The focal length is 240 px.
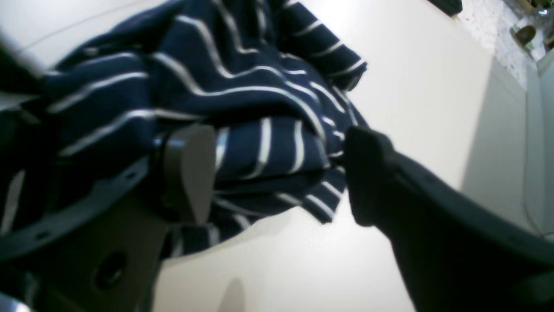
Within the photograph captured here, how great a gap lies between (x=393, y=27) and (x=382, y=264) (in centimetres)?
37.2

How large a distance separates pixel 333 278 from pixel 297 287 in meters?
0.03

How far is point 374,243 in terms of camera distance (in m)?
0.23

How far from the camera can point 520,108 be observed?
45.6 cm

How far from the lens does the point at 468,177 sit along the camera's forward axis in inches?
12.83

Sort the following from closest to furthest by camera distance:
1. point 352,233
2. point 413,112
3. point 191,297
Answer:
point 191,297 < point 352,233 < point 413,112

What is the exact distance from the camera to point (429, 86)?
37.0cm

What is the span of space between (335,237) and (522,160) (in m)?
0.40

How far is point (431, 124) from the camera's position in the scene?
1.108 feet

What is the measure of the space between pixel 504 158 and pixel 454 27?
290 millimetres

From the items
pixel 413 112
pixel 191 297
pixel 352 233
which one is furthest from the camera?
pixel 413 112

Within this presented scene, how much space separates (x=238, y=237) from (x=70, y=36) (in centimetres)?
22.0

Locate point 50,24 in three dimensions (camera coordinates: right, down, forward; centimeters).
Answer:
(-19.1, -11.1, 19.6)

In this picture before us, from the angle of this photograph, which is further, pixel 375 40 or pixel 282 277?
pixel 375 40

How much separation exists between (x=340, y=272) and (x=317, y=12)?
0.33 meters

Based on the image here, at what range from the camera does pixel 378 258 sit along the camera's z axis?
0.23 meters

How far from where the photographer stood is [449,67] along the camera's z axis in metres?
0.41

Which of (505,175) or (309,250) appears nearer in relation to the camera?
(309,250)

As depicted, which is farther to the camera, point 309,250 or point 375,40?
point 375,40

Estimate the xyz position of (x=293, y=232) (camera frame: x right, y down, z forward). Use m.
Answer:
(0.013, 0.066, 0.204)

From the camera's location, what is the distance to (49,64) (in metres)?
0.18

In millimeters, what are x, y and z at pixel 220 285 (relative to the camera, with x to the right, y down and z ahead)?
(-41, 93, 171)

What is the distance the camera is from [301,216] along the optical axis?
212 millimetres
